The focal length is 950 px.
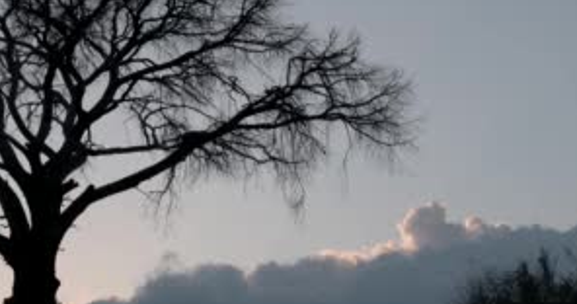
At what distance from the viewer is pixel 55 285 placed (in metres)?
14.9

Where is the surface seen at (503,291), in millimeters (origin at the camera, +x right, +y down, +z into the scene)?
(10669, 6925, 48048)

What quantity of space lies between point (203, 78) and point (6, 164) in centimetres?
363

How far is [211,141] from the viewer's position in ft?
53.8

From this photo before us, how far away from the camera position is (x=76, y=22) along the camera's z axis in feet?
49.5

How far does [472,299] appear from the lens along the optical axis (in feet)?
158

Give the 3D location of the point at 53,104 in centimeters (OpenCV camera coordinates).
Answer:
(-392, -80, 1567)

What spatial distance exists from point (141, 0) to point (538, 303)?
32.9 metres

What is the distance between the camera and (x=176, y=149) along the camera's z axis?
53.3 feet

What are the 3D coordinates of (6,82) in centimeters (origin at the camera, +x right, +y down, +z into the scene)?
(-470, -115, 1560)

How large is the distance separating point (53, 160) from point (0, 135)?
0.94m

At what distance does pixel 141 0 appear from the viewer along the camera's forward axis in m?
15.8

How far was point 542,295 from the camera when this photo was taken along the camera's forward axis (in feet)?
149

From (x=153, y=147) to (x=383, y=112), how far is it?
407 cm

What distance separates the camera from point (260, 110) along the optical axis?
16308 mm

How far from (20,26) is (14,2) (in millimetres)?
391

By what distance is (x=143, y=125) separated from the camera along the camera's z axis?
16361 millimetres
